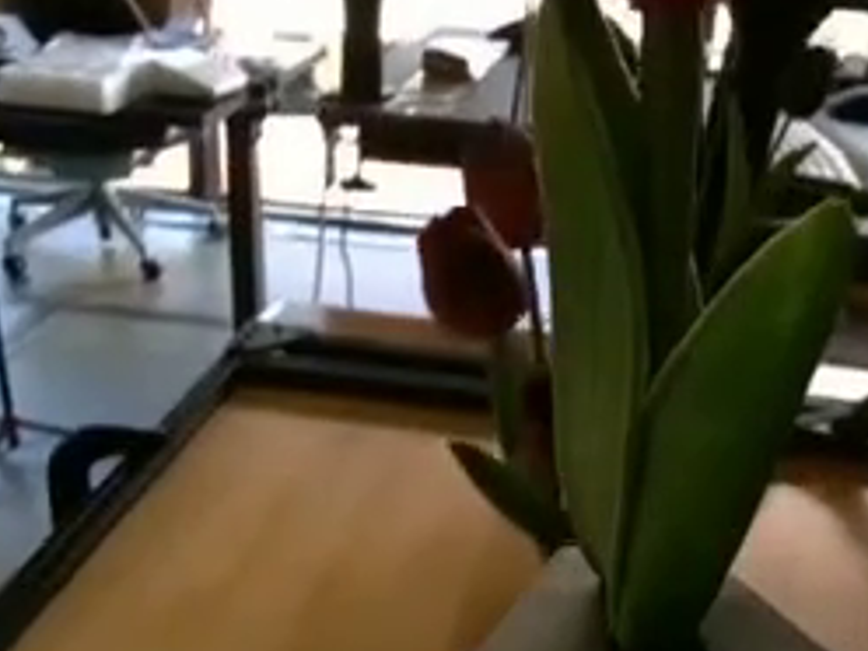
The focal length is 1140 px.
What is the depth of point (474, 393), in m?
0.940
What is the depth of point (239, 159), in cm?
237.9
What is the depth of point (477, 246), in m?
0.350
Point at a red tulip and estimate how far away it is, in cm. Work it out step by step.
Location: (470, 278)
Edge pixels: (437, 217), (495, 333)
Span in the image = sqrt((495 - 437)^2 + (333 - 217)^2) = 130 px
Actual span: about 4.0 cm
Distance from the camera = focal length * actual span / span in the image = 1140 * 4.0 / 130 = 35.1 cm
